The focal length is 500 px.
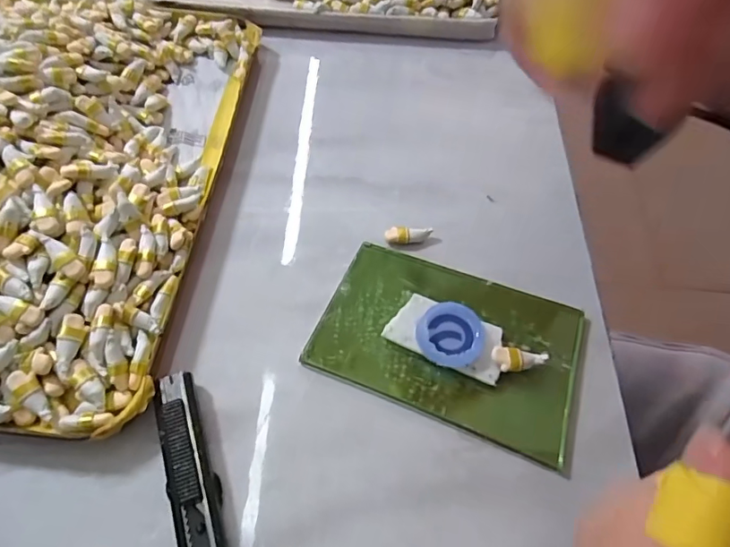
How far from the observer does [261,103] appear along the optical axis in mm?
274

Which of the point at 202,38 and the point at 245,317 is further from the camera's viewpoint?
the point at 202,38

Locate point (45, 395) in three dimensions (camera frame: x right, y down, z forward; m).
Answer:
(-0.117, 0.044, 0.176)

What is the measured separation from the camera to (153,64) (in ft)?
0.891

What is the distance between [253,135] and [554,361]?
0.599 ft

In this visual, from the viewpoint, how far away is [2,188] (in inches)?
7.62

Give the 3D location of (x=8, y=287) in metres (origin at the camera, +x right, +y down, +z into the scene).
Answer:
(-0.134, 0.005, 0.181)

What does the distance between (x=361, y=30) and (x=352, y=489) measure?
26.0 cm

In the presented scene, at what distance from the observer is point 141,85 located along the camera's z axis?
0.260m

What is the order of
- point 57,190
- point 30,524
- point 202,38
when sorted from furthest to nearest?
1. point 202,38
2. point 57,190
3. point 30,524

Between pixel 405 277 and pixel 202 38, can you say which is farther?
pixel 202 38

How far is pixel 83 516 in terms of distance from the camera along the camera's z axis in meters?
0.170

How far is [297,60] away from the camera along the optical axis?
0.294 meters

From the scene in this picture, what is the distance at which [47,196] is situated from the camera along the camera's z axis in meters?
0.196

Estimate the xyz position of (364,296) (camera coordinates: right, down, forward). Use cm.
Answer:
(-0.1, 1.0, 21.5)

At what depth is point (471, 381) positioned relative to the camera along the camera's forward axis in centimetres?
20.1

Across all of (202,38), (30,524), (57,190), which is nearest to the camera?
(30,524)

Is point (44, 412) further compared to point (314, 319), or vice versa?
point (314, 319)

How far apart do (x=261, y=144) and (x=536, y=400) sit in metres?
0.179

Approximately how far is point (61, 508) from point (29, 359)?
0.055 meters

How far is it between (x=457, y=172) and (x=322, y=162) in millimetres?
71

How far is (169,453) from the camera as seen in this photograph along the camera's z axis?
0.174 metres

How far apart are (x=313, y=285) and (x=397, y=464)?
0.083m
